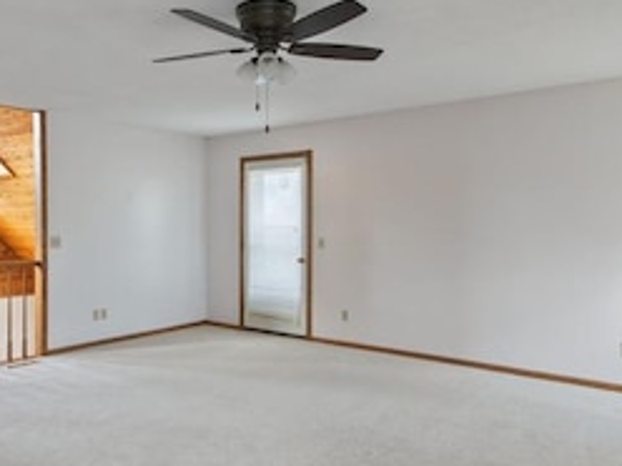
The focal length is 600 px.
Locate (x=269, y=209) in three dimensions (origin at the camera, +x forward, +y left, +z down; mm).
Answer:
(6510, 496, -257)

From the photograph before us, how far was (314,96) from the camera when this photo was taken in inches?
192

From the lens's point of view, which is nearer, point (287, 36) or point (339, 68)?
point (287, 36)

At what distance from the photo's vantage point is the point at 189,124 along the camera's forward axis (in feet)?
19.9

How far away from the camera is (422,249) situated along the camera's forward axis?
541 centimetres

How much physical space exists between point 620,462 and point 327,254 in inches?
129

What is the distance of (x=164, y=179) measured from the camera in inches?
255

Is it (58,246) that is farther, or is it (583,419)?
(58,246)

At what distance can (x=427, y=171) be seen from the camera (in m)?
5.38

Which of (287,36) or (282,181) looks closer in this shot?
(287,36)

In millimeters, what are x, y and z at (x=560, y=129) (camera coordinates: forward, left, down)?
(4744, -1842, -783)

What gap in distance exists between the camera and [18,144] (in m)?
5.97

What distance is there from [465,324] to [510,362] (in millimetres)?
457

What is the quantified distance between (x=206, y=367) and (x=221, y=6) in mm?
3122

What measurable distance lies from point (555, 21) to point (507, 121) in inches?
69.1

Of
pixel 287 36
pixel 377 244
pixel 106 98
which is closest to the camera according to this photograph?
pixel 287 36

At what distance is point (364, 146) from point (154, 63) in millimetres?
2500

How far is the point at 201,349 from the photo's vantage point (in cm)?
564

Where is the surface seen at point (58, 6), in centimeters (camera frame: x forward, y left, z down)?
(277, 123, -109)

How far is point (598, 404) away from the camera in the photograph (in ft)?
13.7

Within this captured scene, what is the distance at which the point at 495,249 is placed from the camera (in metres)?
5.02

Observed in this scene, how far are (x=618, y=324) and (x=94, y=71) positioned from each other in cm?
410

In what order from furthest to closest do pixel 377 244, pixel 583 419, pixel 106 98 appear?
pixel 377 244 > pixel 106 98 > pixel 583 419
